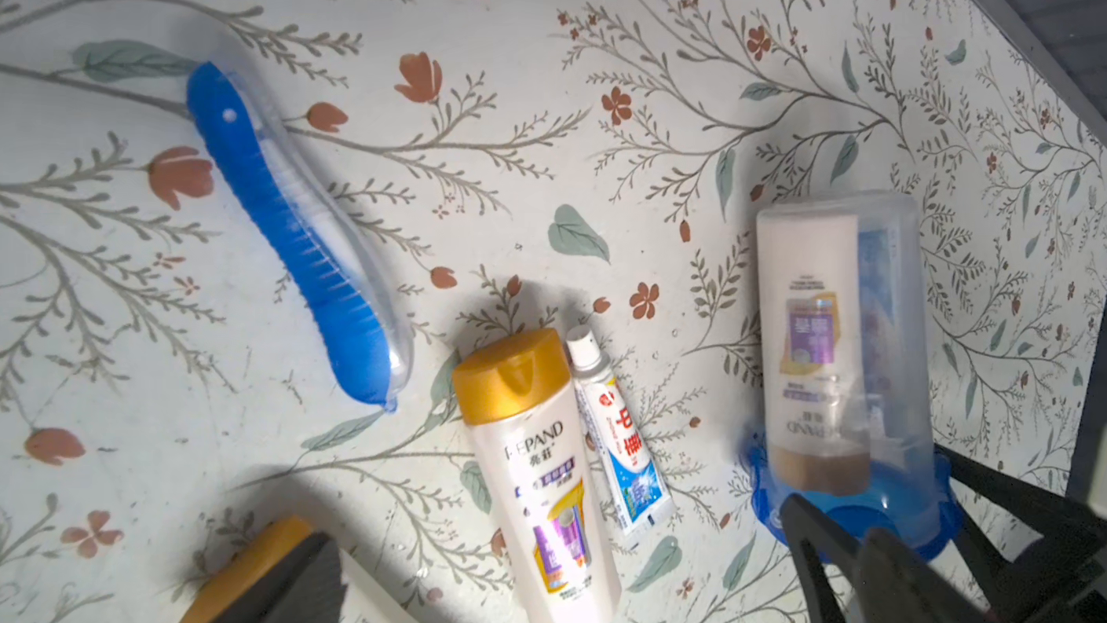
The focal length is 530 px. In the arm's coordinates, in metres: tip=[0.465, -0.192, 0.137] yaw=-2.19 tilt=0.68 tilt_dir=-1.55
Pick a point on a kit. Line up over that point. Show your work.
Kit: pixel (809, 307)
Spot straight below the gripper: (419, 383)
Offset right in the image ≈ 0.149 m
Offset up in the image ≈ 0.019 m
Image right, in the arm's axes = (cos(yaw), sin(yaw)) = (cos(-2.19), sin(-2.19)) = (-0.580, -0.814)
Image up, in the arm's axes = (-sin(yaw), cos(yaw)) = (0.814, -0.580)
Move = offset right · image right + offset up · image up = 0.149 · (-0.580, -0.814) + 0.019 · (0.814, -0.580) = (-0.071, -0.132) m
Target = tip + move = (0.465, -0.192) + (-0.071, -0.132) = (0.394, -0.324) m
Distance to move = √((-0.071)² + (-0.132)²) = 0.150 m
Lined up before the move (within 0.02 m)? 0.150 ≥ 0.02, so no
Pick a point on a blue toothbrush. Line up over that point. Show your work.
Blue toothbrush: pixel (297, 225)
Spot straight below the gripper: (419, 383)
Offset right in the image ≈ -0.036 m
Offset up in the image ≈ 0.054 m
Image right, in the arm's axes = (cos(yaw), sin(yaw)) = (cos(-2.19), sin(-2.19)) = (-0.580, -0.814)
Image up, in the arm's axes = (-sin(yaw), cos(yaw)) = (0.814, -0.580)
Move = offset right · image right + offset up · image up = -0.036 · (-0.580, -0.814) + 0.054 · (0.814, -0.580) = (0.065, -0.002) m
Target = tip + move = (0.465, -0.192) + (0.065, -0.002) = (0.530, -0.194) m
Distance to move = √(0.065² + (-0.002)²) = 0.065 m
Lined up before the move (within 0.02 m)? 0.065 ≥ 0.02, so no
